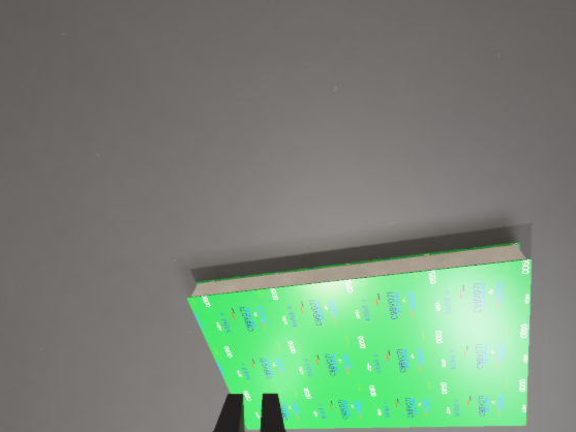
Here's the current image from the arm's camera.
The spot at pixel (x=58, y=328) or the book at (x=377, y=340): which one is farther away from the camera? The spot at pixel (x=58, y=328).
The spot at pixel (x=335, y=145) or the spot at pixel (x=2, y=235): which one is farther away from the camera? The spot at pixel (x=2, y=235).
The spot at pixel (x=420, y=112) or the spot at pixel (x=96, y=318): which one is farther away from the camera? The spot at pixel (x=96, y=318).
distance from camera to the spot at pixel (x=176, y=114), in millimeters? Roughly is fine. Spell it out. Two hundred sixty-one millimetres.
Along the viewing direction, how far away is the spot at pixel (x=315, y=240), in millimeters? Roughly is fine. Spell it out. Two hundred ninety-three millimetres.
